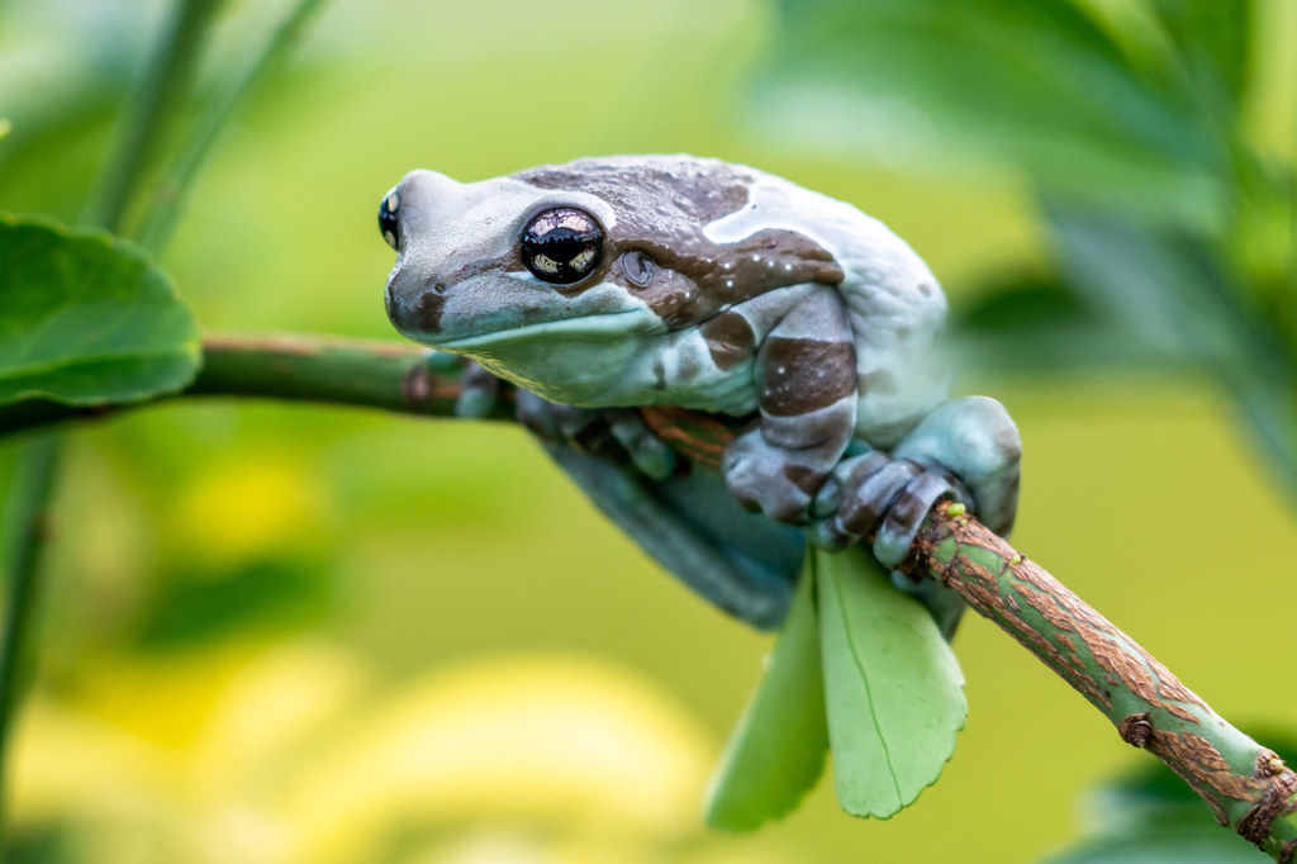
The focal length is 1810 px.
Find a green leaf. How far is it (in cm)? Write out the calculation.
Position in the image: (882, 686)
Edge pixels: (859, 550), (903, 805)
Apparent span = √((903 - 859)² + (805 - 550)²) = 259 px
Actual span ≈ 2.4 cm
Distance from the camera = focal length · actual span / apparent span = 1810 · 2.4 / 259 = 16.8 cm
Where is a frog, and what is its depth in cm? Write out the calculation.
Position in the image: (711, 331)
Edge pixels: (384, 196), (1017, 455)
Apparent span = √((1017 - 384)² + (455 - 196)²) = 684 px
Actual span ≈ 6.3 cm
Distance from the camera = focal length · actual span / apparent span = 1810 · 6.3 / 684 = 16.7 cm
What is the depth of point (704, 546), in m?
0.19
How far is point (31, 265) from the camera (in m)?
0.17
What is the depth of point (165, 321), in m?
0.17
